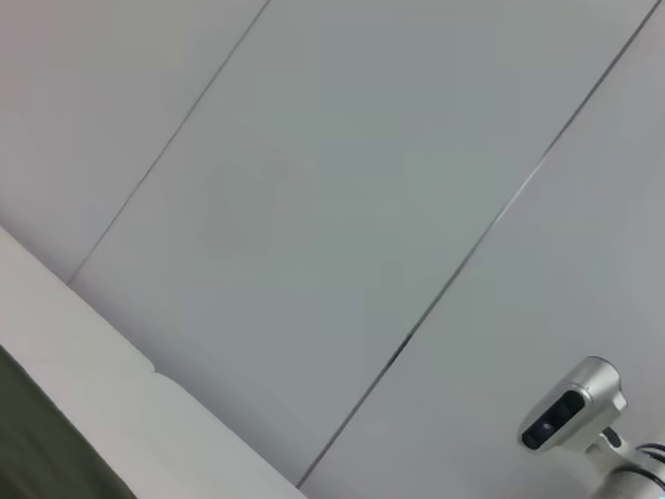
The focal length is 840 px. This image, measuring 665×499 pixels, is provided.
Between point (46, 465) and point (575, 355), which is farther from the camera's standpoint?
point (575, 355)

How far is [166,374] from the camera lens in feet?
3.192

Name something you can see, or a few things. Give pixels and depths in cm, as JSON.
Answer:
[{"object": "panelled wall", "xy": [333, 171], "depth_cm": 96.4}]

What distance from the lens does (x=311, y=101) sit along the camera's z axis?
98.4cm

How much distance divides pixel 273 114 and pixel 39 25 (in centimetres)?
34.4

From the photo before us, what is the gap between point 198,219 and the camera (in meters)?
0.999

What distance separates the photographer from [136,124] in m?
1.039

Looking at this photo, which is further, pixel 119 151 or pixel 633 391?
pixel 119 151

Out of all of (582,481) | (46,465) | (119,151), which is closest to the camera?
(46,465)

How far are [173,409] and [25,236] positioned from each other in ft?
1.146

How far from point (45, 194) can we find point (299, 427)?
0.440 m

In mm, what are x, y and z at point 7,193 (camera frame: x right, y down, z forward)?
(-413, -71, 1072)

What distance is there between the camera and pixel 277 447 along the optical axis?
92.8 centimetres

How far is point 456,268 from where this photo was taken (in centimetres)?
91.1

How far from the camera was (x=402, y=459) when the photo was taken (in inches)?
35.09

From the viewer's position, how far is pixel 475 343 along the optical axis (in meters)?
0.892

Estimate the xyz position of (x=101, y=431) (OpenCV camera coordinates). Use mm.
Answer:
(-188, 149, 682)

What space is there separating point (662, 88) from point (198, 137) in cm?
51.5
